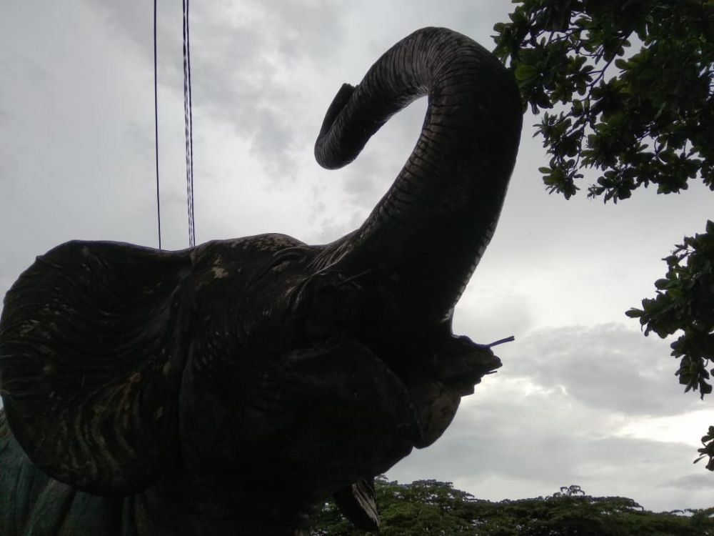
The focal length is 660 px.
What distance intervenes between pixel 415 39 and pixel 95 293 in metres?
1.27

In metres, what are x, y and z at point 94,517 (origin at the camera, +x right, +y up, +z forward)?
(-0.84, -0.79, 2.10)

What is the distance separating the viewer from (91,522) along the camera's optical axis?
2.09 m

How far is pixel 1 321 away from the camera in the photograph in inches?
79.6

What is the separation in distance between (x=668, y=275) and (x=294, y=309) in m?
3.54

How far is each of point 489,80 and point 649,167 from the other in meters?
3.98

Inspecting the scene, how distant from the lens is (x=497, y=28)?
172 inches

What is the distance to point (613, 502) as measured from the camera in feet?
30.8

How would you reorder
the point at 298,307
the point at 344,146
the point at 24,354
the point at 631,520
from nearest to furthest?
the point at 298,307 < the point at 24,354 < the point at 344,146 < the point at 631,520

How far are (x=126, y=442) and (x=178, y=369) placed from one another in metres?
0.25

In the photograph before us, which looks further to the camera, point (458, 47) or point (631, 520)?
point (631, 520)

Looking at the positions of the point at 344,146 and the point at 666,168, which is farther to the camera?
the point at 666,168

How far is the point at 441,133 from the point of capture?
163 cm

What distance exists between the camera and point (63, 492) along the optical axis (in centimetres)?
216

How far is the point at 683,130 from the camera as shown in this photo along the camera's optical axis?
4.66 meters

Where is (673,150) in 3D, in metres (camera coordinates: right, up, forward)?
(2.41, 0.89, 5.02)

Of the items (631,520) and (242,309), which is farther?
(631,520)

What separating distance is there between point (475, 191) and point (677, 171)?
4.10 m

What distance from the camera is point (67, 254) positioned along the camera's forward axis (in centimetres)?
211

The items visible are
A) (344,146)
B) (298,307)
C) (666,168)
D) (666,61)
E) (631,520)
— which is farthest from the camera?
(631,520)

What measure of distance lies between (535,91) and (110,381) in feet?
10.8

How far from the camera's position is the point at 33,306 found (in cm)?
201

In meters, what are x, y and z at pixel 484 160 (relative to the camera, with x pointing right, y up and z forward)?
(0.31, 0.26, 1.61)
